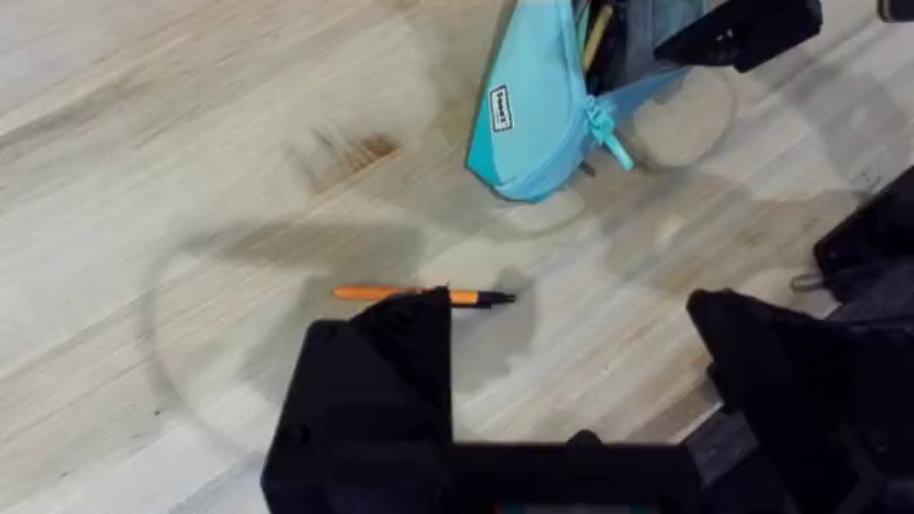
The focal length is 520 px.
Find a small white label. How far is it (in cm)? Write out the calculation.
Pixel: (500, 104)
Endpoints: (497, 89), (504, 130)
Span in the image = √((504 − 497)² + (130 − 89)²) = 42 px
True span ≈ 3.4 cm
Depth = focal length × true span / span in the image = 520 × 3.4 / 42 = 42.1 cm
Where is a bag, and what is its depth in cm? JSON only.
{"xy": [544, 122], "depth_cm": 37.2}
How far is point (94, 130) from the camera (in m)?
0.361
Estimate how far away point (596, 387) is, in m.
0.460
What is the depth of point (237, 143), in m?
0.385
